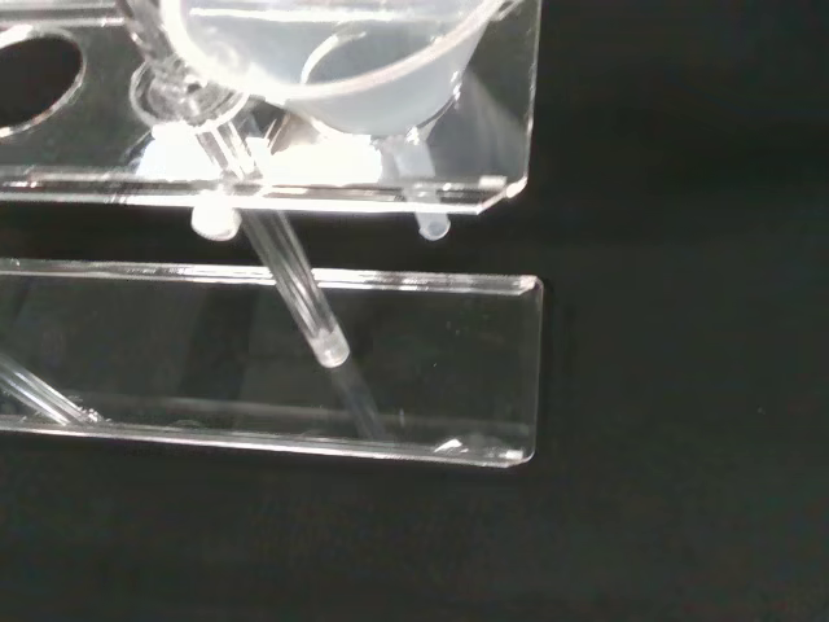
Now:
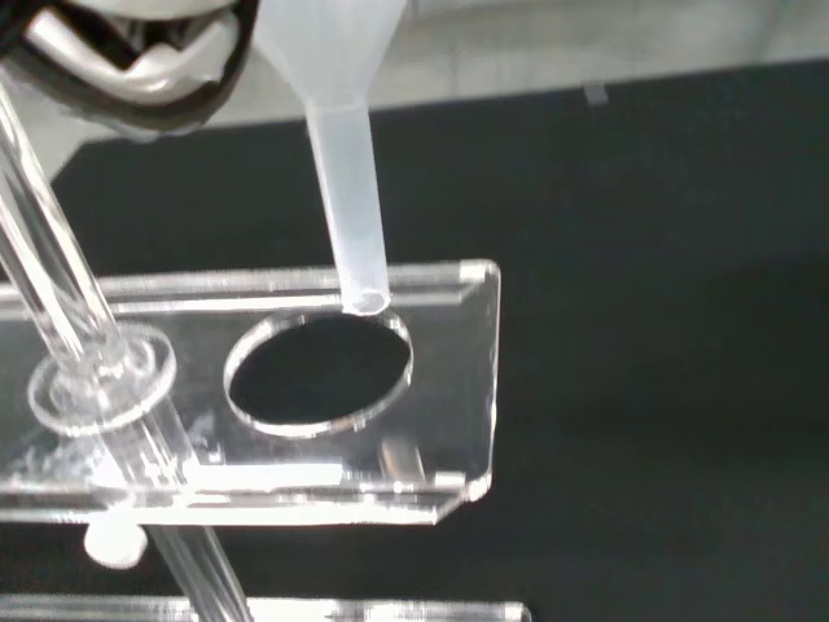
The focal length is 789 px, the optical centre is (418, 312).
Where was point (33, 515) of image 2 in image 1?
[151, 199]
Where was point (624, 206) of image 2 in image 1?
out of view
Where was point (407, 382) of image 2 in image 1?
[455, 97]
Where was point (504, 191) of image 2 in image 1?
out of view
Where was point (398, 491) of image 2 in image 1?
[447, 189]
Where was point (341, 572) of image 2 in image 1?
[386, 251]
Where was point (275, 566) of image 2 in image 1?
[329, 244]
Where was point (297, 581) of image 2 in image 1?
[349, 257]
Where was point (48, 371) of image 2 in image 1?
[145, 77]
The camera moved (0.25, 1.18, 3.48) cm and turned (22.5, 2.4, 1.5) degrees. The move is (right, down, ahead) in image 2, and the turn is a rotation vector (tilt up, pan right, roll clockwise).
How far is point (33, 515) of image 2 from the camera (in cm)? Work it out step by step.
Same point in image 1: (151, 199)
Lens distortion: small
Corrected for the turn = (151, 199) rotated by (-22.5, -2.4, -1.5) degrees = (108, 522)
Parallax in x = 108 - 33 = 75 px
Pixels from centre = 108 - 418 = -310 px
Depth = (focal length * move right - pixels from centre * move ahead) / parallax = (789 * 0.25 - (-310) * 3.48) / 75 = (197.25 - (-1078.8)) / 75 = 1276.05 / 75 = 17.0 cm
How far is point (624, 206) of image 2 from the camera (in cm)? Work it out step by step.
Same point in image 1: out of view, so can't triangulate
Estimated depth ≈ 56.6 cm
